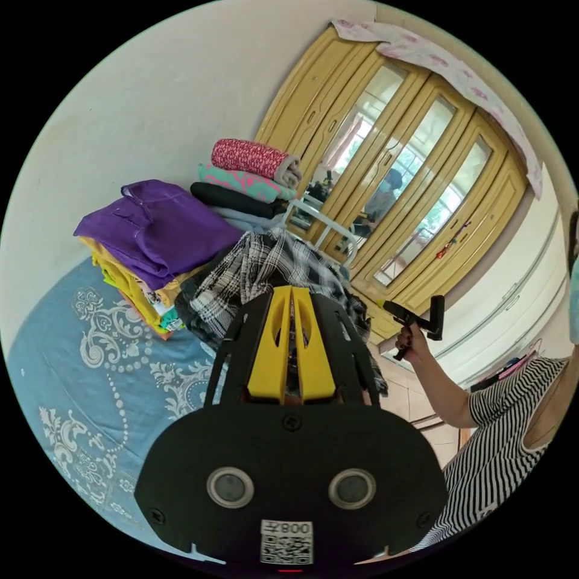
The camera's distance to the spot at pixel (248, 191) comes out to 0.533 m.
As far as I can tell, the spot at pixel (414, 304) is 1.114 m from the camera.
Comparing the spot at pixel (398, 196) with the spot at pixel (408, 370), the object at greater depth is the spot at pixel (408, 370).
